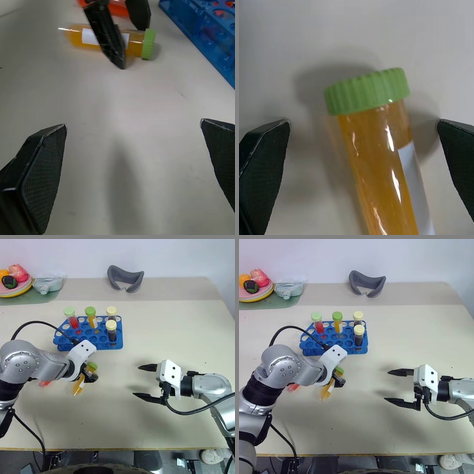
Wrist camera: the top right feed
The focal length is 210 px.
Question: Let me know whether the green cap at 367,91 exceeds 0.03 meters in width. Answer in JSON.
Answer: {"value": false}

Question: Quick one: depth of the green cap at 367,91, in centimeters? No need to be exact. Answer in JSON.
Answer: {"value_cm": 8}

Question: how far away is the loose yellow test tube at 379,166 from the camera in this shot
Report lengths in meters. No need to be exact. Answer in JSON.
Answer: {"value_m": 0.08}

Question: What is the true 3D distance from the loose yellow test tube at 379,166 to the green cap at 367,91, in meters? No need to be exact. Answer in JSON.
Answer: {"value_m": 0.03}

